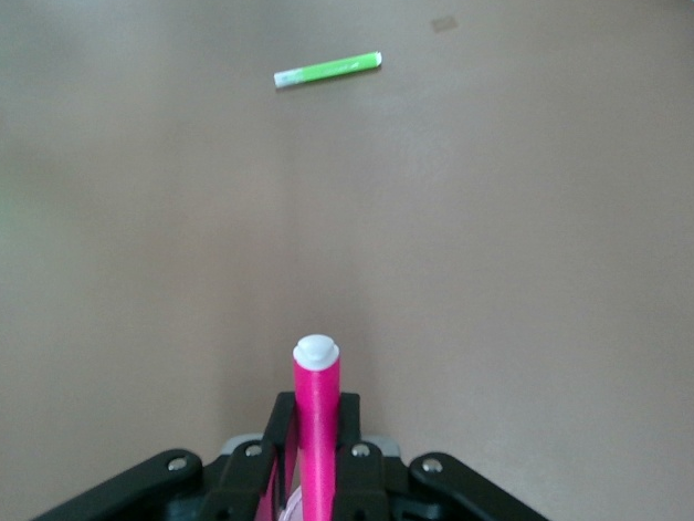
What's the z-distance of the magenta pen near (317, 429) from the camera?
About 5.7 inches
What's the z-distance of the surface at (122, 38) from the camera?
About 23.7 inches
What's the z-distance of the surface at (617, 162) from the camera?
About 16.8 inches
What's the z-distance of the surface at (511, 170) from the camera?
About 17.3 inches
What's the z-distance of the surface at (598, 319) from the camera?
About 14.6 inches
